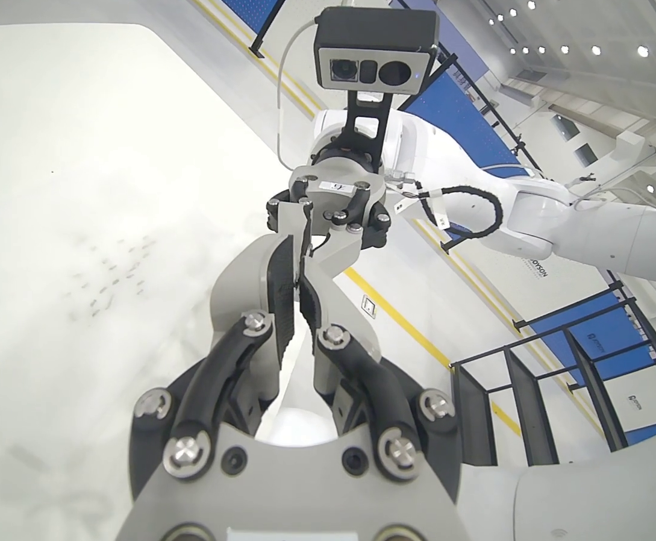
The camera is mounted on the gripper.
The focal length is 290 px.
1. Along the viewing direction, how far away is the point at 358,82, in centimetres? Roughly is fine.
17 centimetres
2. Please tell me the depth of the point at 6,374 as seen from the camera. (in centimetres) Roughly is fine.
18 centimetres
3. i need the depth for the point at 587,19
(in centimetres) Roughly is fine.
393 centimetres
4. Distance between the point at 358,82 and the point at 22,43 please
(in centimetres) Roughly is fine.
47 centimetres
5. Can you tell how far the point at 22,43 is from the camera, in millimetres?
294 millimetres
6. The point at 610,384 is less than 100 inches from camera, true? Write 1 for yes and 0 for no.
0
